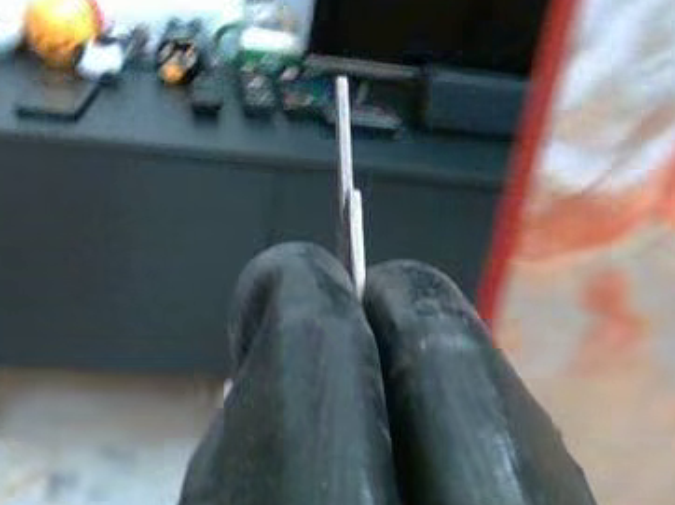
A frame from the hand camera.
How much farther the spot at (666, 263) is than the spot at (248, 297) from the camera: 8 in.
Depth-wise, of the spot at (664, 341) and the spot at (222, 423), the nearer is the spot at (222, 423).
Between the spot at (206, 25) and the spot at (153, 248), the greater distance from the camera belongs to the spot at (206, 25).
Measured from the camera, the spot at (112, 38) is 41 in away.
The Euclidean distance from the spot at (248, 297) to the spot at (112, 38) measures 42 in.
The estimated distance from the spot at (222, 423) to the spot at (666, 263) is 11 in.
